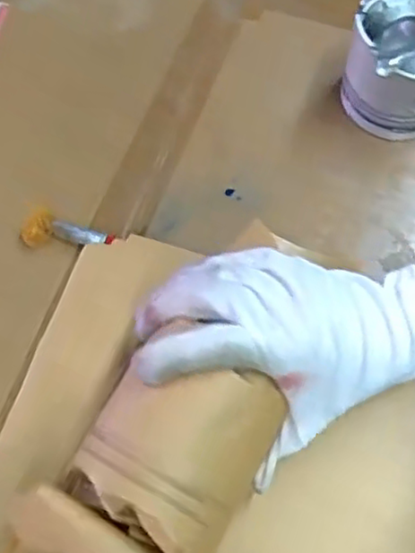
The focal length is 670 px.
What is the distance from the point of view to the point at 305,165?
0.535 m

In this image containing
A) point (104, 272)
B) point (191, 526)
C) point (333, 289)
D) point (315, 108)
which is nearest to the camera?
point (191, 526)

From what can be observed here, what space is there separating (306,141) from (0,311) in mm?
273

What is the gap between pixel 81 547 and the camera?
1.138 feet

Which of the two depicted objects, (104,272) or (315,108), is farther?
(315,108)

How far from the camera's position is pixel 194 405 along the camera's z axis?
350 millimetres

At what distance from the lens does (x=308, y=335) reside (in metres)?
0.359

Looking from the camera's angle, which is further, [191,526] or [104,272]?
[104,272]

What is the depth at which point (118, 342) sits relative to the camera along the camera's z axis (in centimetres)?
45.8

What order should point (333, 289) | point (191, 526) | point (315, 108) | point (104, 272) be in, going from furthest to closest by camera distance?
point (315, 108) → point (104, 272) → point (333, 289) → point (191, 526)

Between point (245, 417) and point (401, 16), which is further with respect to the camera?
point (401, 16)

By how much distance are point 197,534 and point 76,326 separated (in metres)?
0.171

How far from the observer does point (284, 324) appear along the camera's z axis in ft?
1.175

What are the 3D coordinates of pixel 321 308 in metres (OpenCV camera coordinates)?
(0.062, 0.018, 0.364)

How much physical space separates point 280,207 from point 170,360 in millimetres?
215

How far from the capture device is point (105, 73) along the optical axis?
60.7 centimetres

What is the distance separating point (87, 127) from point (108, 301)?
7.82 inches

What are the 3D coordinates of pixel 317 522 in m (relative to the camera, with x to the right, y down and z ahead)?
(0.066, 0.146, 0.403)

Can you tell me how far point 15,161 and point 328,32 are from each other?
30.4cm

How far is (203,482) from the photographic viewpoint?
13.56 inches

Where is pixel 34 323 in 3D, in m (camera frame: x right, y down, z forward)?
(-0.123, 0.033, 0.488)

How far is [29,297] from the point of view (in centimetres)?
49.9

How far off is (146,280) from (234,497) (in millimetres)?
177
